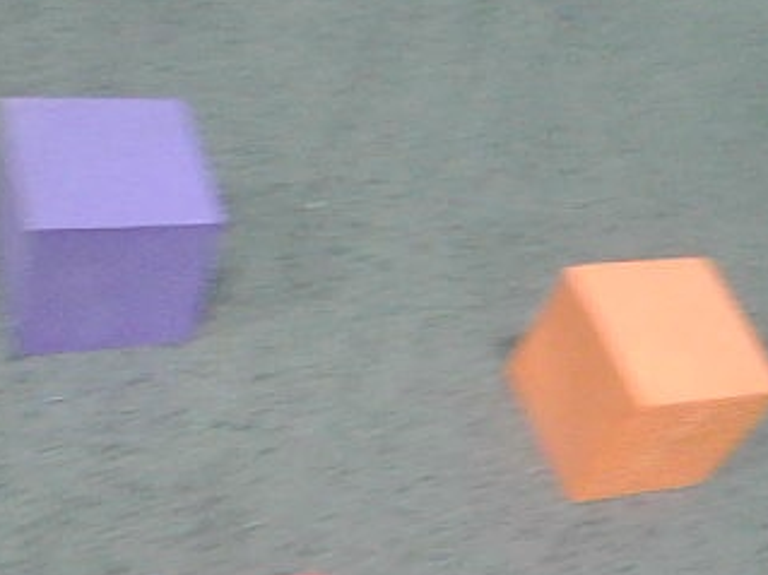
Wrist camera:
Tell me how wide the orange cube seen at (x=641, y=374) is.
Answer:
~0.08 metres
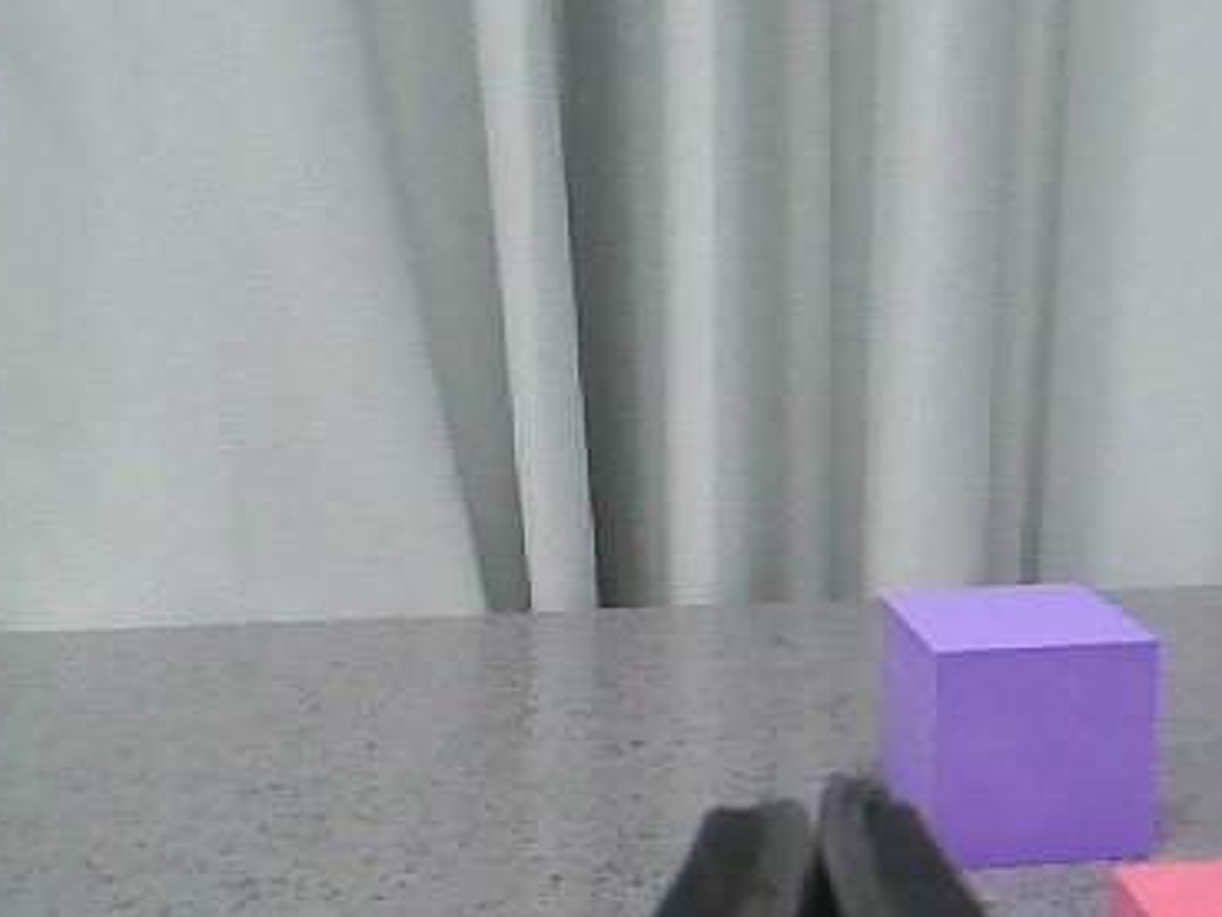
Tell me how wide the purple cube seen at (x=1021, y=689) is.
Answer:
~0.08 metres
